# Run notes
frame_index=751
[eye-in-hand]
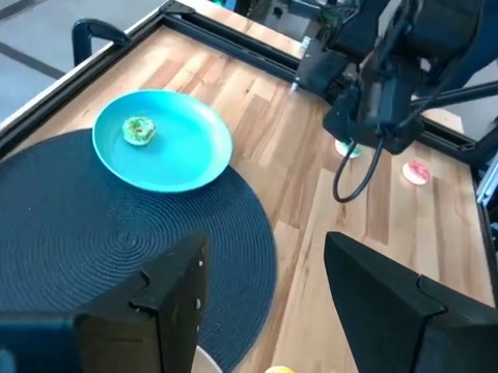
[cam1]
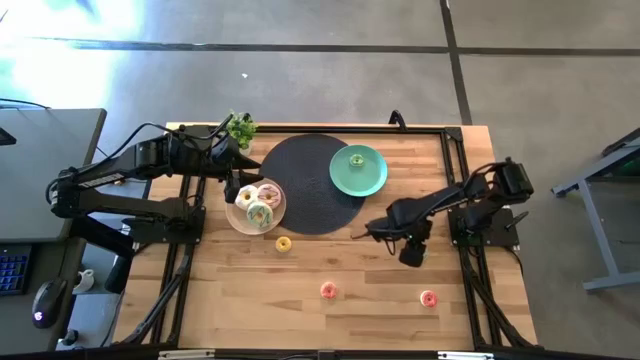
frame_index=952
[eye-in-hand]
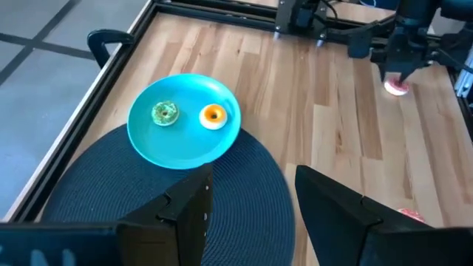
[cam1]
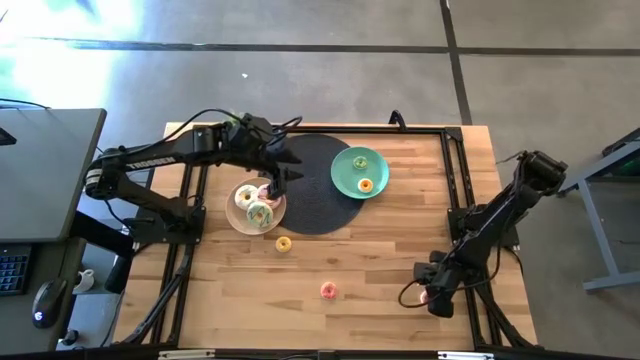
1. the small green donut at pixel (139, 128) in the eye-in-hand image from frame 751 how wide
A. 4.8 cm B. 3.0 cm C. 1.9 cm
A.
